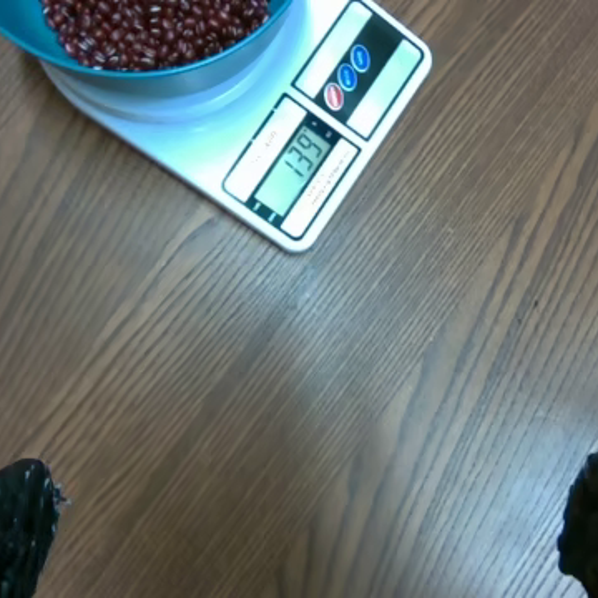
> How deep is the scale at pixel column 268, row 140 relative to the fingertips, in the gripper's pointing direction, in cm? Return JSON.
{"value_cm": 24.8}
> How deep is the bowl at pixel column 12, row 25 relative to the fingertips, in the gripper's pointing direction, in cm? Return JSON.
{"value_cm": 19.4}
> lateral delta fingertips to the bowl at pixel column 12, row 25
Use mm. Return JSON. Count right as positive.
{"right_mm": -135}
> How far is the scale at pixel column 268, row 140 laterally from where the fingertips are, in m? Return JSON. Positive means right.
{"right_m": -0.029}
